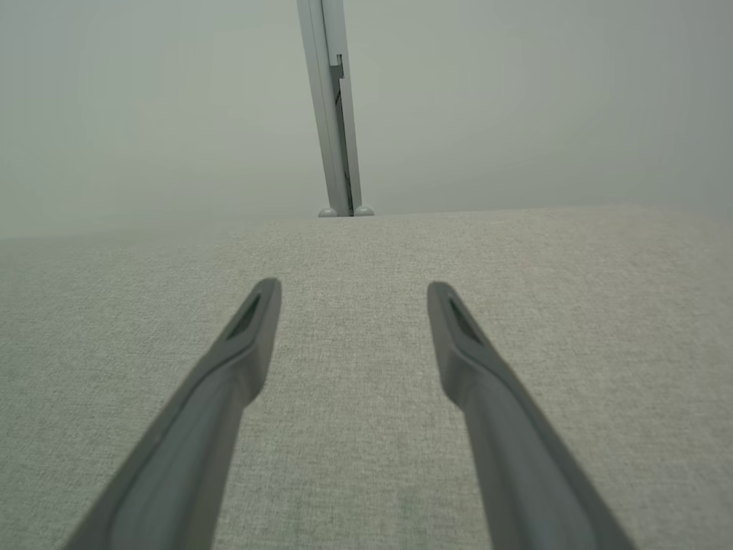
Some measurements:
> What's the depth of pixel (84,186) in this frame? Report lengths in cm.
~75.5 cm
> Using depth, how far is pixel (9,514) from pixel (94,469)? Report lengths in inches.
~1.7 in
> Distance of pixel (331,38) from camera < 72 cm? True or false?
true
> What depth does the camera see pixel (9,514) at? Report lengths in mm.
~170 mm
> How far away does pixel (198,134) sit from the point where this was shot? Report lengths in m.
~0.669 m
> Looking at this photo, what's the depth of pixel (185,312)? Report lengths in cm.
~28.3 cm
